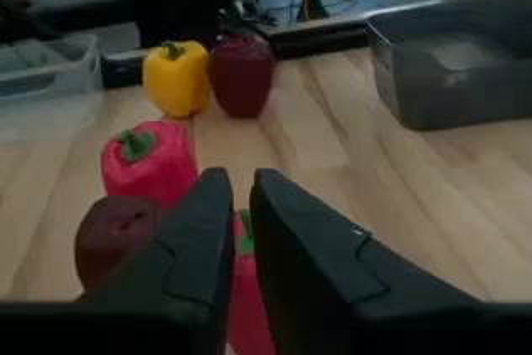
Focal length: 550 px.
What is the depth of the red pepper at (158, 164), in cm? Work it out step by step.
Actual size ≈ 6.8 cm
Edge pixels: (101, 164), (196, 164)
Size in the image = 196 − 101 = 95 px
Distance from the camera = focal length × actual size ÷ size in the image = 550 × 6.8 ÷ 95 = 39.4 cm
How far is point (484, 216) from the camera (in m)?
0.38
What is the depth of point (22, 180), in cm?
54.5
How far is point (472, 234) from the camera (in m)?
0.36
